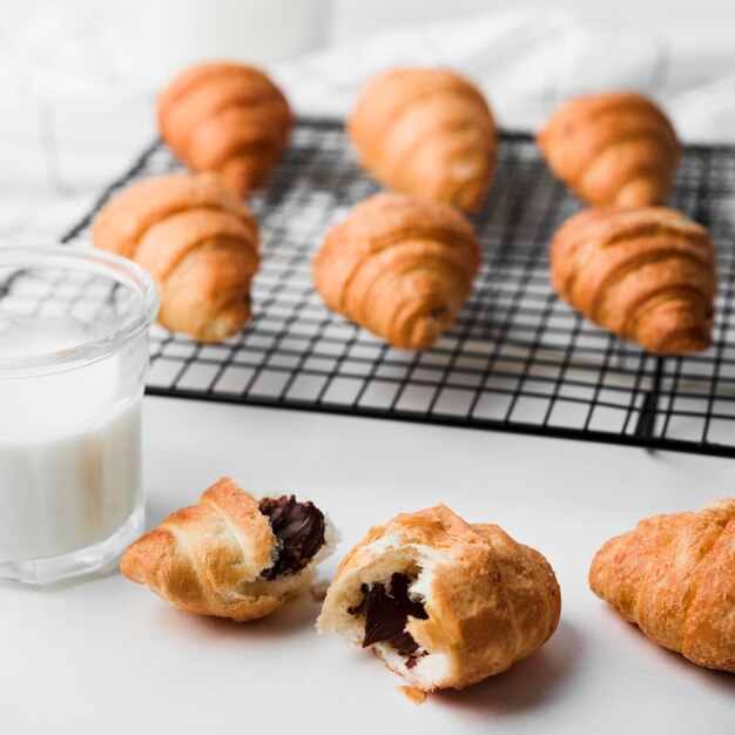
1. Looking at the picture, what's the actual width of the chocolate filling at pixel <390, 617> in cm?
About 2.0 centimeters
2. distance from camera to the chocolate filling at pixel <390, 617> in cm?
About 62.5 centimeters
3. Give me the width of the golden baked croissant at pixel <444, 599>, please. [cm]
About 7.4 centimeters
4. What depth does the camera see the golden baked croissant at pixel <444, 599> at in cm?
About 60.2 centimeters
